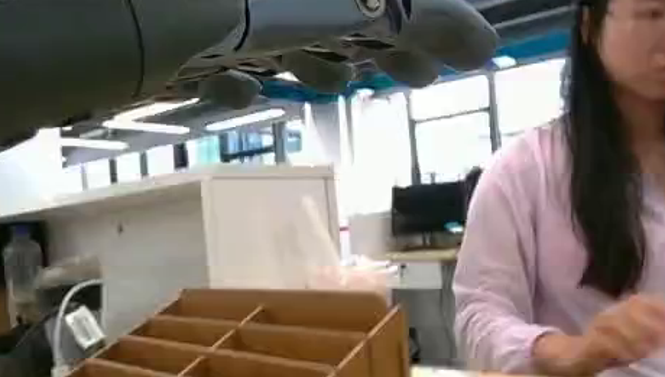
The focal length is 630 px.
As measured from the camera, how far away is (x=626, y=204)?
0.725 metres

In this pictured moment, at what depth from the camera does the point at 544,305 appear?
2.560 ft

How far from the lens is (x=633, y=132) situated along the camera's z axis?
0.747m

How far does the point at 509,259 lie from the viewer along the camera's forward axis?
0.793 metres
